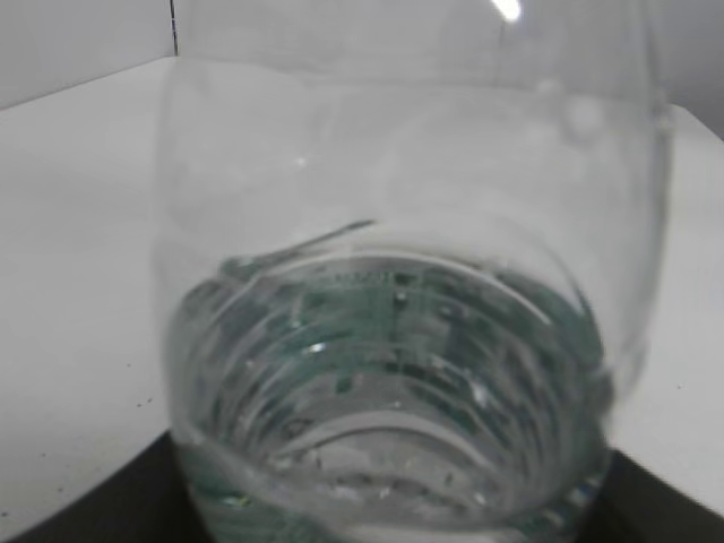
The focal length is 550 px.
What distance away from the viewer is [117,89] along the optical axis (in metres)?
0.525

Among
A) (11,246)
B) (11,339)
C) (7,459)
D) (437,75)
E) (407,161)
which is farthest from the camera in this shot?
(437,75)

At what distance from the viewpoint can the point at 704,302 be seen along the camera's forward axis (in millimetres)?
271

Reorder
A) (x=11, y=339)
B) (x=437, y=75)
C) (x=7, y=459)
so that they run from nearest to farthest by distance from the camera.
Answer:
1. (x=7, y=459)
2. (x=11, y=339)
3. (x=437, y=75)

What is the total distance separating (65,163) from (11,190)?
1.89 inches

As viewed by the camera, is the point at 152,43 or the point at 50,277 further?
the point at 152,43

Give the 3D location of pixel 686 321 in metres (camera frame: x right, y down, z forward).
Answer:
(0.148, 0.032, 0.257)

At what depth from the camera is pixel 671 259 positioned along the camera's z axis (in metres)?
0.307

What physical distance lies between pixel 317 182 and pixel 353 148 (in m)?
0.059

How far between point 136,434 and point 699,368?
21.6cm

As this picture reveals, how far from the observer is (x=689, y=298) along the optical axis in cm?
27.3

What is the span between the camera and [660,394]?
0.706 feet

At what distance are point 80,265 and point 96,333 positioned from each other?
56 mm

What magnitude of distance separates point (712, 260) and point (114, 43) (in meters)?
0.566

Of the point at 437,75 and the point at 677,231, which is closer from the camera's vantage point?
the point at 677,231

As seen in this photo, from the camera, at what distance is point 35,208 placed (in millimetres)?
309

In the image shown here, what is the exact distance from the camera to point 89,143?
402 mm

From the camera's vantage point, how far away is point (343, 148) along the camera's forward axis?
41.1 centimetres

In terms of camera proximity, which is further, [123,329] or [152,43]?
[152,43]

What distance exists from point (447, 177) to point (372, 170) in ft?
0.172

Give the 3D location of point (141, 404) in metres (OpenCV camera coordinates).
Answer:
(-0.075, 0.052, 0.192)

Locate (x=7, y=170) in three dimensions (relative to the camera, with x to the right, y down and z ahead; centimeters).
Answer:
(-21.8, -5.1, 34.5)

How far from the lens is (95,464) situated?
0.557ft
